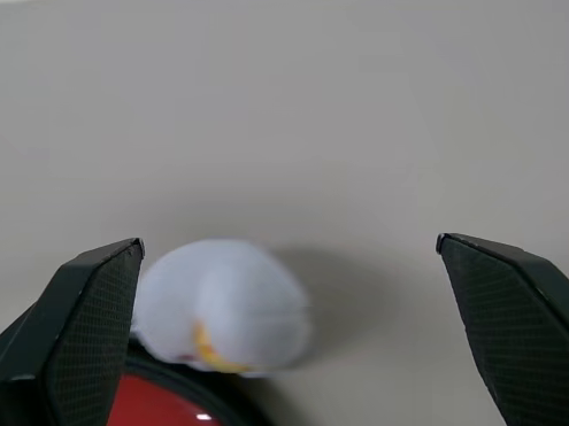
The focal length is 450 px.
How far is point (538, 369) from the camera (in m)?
0.070
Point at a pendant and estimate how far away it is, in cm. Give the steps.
Pixel: (220, 307)
Endpoints: (217, 371), (233, 239)
Span in pixels = √((233 − 217)² + (371 − 239)²) = 133 px
Physical span ≈ 5.1 cm
Distance = focal length × physical span / span in pixels = 450 × 5.1 / 133 = 17.3 cm
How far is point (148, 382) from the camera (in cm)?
18.6
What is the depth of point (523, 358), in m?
0.074
